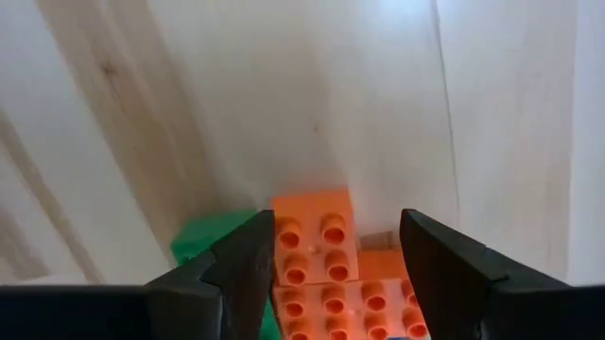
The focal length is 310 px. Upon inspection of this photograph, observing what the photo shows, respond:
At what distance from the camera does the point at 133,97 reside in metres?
0.114

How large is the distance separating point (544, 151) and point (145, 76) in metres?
0.155

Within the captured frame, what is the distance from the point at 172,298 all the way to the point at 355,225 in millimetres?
97

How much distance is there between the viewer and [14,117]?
118 millimetres

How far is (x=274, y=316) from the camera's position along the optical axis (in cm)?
12.5

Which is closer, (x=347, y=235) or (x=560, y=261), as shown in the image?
(x=347, y=235)

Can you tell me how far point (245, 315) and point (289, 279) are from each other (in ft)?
0.140

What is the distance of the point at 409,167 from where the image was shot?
0.122 meters

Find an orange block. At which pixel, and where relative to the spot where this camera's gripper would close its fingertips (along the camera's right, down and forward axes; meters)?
(314, 237), offset (-0.007, 0.005, 0.003)

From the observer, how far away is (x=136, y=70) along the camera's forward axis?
0.111 metres

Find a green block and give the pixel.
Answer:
[200, 233]

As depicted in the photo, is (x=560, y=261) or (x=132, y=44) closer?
(x=132, y=44)

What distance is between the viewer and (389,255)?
0.130m

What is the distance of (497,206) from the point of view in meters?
0.127

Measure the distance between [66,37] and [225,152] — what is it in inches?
2.68

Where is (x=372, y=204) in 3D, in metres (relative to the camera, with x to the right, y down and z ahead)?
(0.028, 0.013, 0.128)

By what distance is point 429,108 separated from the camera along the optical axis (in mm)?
113

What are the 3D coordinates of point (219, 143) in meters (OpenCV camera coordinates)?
(-0.034, -0.012, 0.120)
